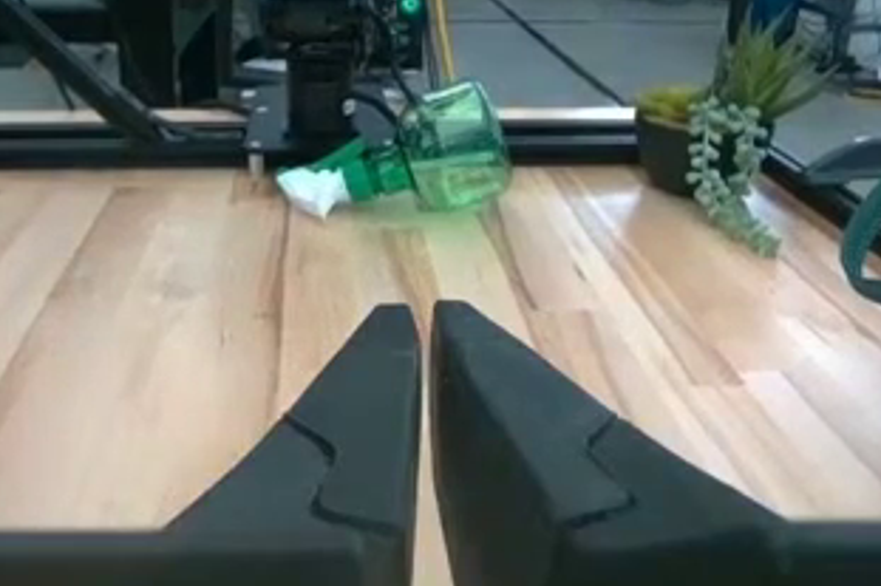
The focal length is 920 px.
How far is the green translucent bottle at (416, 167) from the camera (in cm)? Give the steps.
Actual size ~ 12.2 cm
Opposite edges: (352, 200), (499, 126)
Size in pixels = sqrt((499 - 352)**2 + (200 - 126)**2) = 165 px
Distance = focal length * actual size / size in pixels = 920 * 12.2 / 165 = 68.0 cm
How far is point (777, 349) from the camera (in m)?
0.48
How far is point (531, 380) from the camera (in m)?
0.08
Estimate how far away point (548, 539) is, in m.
0.06
